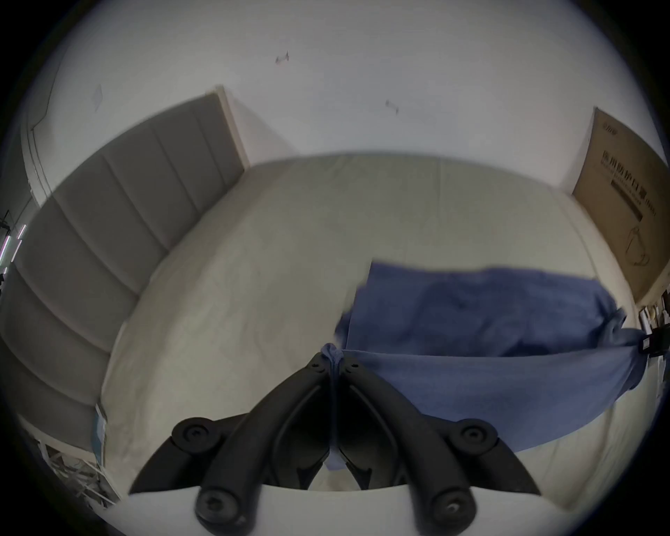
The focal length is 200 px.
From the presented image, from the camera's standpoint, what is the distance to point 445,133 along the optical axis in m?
0.511

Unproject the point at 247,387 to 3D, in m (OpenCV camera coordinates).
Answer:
(-0.104, 0.141, 0.193)

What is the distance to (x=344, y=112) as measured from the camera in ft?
1.769

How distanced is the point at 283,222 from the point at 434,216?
0.297 m

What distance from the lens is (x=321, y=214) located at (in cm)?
38.3

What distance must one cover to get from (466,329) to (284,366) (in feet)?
0.685

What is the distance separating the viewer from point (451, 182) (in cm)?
42.5

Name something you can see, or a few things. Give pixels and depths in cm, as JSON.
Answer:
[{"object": "shirt", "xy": [489, 337], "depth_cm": 16.2}]

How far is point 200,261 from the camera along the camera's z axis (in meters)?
0.351

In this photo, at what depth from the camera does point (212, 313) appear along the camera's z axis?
0.872 feet

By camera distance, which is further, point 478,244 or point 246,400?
point 478,244

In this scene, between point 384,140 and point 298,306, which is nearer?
point 298,306

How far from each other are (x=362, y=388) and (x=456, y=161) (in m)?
0.716

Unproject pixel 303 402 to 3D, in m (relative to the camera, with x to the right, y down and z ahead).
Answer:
(-0.012, 0.051, 0.064)

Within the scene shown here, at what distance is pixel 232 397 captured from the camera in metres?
0.185

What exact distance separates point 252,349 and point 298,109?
743mm

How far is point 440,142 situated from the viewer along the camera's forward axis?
0.544 m

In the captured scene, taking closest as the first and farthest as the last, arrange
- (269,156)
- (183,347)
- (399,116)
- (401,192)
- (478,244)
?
(183,347), (478,244), (401,192), (399,116), (269,156)
